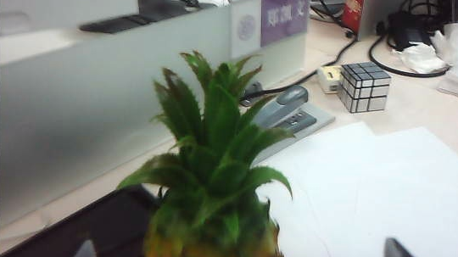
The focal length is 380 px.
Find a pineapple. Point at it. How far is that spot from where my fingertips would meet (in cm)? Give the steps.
Where the fingertips would meet: pixel (235, 243), depth ≈ 9.5 cm
Pineapple: pixel (210, 241), depth ≈ 23.5 cm
Ahead = object depth - fingertip depth = 23.5 - 9.5 = 14.0 cm
Right of the fingertips ≈ -2.9 cm
Down from the fingertips ≈ 5.5 cm
Straight-line distance = √(ahead² + right² + down²) = √(14.0² + (-2.9)² + 5.5²) = 15.3 cm
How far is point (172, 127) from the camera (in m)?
0.23
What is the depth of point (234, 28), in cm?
53.1
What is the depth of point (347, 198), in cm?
43.6
